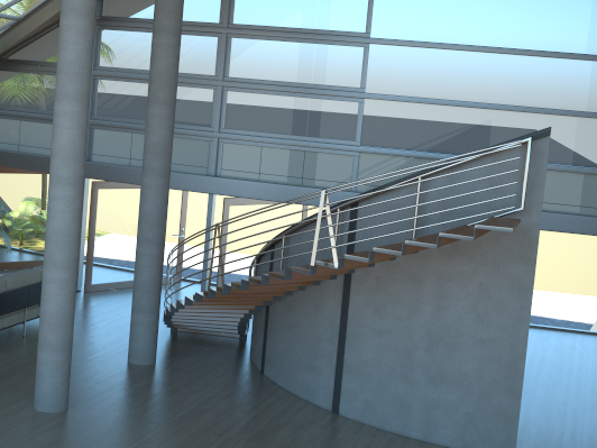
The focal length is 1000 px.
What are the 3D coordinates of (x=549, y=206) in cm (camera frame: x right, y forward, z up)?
(401, 1600, 29)

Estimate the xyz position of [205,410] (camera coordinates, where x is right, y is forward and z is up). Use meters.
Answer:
(-1.08, 11.70, -2.17)

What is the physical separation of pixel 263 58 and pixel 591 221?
5937 mm

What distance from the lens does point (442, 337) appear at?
11.1 meters

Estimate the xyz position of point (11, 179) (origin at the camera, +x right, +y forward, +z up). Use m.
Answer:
(-5.43, 18.73, 0.85)

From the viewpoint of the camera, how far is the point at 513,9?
619 inches

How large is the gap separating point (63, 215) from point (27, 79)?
8.29 metres

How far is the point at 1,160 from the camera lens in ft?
60.2

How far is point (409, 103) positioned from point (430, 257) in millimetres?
5535

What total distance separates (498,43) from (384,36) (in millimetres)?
1827

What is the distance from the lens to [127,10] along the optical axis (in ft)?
56.9

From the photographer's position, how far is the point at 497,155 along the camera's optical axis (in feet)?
35.2

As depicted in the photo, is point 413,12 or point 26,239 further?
point 26,239

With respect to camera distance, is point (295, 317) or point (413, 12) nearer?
point (295, 317)

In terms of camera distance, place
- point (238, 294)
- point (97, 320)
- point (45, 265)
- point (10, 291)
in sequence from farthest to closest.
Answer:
point (97, 320)
point (10, 291)
point (238, 294)
point (45, 265)

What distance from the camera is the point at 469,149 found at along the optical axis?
16.1 metres

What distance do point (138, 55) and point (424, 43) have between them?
5.04 metres

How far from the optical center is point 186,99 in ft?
56.1

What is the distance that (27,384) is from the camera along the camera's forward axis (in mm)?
12040

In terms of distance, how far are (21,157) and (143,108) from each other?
2584 millimetres

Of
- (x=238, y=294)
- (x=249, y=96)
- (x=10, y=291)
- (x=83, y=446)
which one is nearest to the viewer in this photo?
(x=83, y=446)

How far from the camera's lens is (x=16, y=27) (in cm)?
1692
